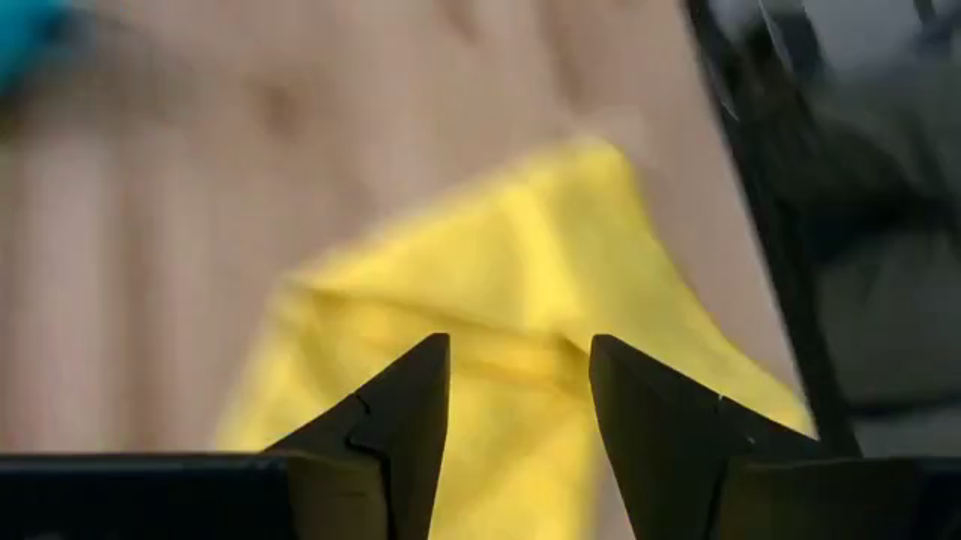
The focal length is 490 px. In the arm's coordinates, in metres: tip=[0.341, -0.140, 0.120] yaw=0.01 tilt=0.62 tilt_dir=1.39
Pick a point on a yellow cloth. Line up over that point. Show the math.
Yellow cloth: pixel (529, 269)
Going straight down, the gripper lands at: (472, 380)
Error right in the picture ≈ 0.028 m
Error up in the picture ≈ 0.055 m
Picture right, in the arm's axes = (cos(yaw), sin(yaw)) = (cos(0.01), sin(0.01)) = (1.000, 0.010)
Picture up, in the arm's axes = (-sin(yaw), cos(yaw)) = (-0.010, 1.000)
Move = error right · picture right + error up · picture up = 0.028 · (1.000, 0.010) + 0.055 · (-0.010, 1.000) = (0.027, 0.055) m
Goal = tip + move = (0.341, -0.140) + (0.027, 0.055) = (0.368, -0.085) m
Distance to move = √(0.027² + 0.055²) = 0.061 m
Lined up before the move (within 0.02 m)? 0.061 ≥ 0.02, so no
